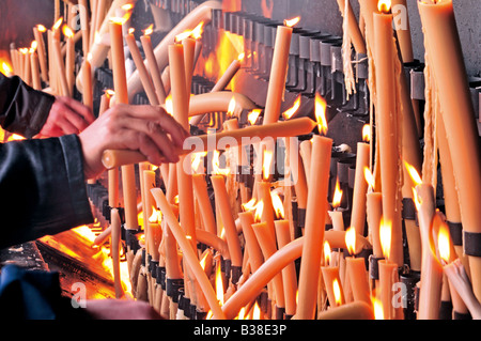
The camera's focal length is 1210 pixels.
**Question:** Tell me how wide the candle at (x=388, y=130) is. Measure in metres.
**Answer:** 0.02 m

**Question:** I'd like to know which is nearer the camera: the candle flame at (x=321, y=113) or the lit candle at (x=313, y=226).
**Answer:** The lit candle

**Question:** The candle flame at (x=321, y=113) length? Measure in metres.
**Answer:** 0.06 m

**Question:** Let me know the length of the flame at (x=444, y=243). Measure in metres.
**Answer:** 0.05 m

